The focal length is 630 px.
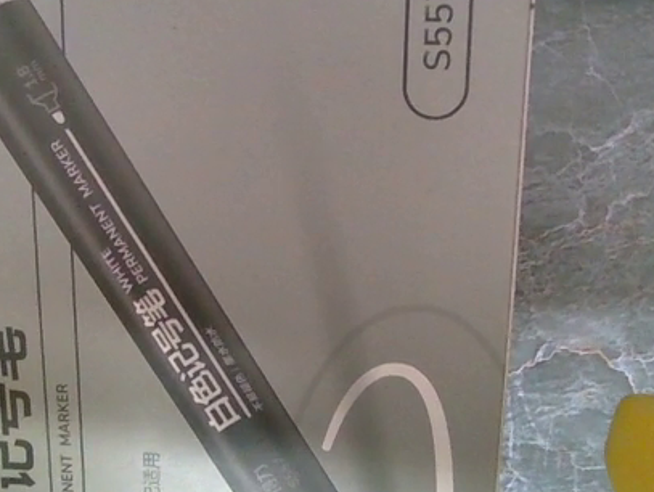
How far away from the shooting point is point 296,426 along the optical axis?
9.4 centimetres

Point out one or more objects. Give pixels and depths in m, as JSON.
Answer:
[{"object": "grey marker box", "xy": [254, 132], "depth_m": 0.083}]

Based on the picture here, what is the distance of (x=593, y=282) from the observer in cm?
12.5

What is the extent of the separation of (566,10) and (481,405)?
0.232 ft

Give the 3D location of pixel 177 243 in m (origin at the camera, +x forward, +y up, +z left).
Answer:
(0.086, 0.000, 0.021)

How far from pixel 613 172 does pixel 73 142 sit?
96 millimetres

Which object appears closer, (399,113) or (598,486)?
(399,113)

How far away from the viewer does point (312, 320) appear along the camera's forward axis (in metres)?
0.089

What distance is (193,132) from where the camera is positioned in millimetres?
83

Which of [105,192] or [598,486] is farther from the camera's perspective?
[598,486]

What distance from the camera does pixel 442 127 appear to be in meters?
0.084

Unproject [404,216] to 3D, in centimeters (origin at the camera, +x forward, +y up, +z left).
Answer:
(8.6, 0.4, -1.0)

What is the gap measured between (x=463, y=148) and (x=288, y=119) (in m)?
0.024

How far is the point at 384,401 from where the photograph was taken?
93 mm

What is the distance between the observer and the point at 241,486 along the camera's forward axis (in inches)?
3.80

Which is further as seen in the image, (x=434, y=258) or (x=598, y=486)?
(x=598, y=486)

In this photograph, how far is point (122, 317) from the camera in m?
0.089

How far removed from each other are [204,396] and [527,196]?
7.0 centimetres
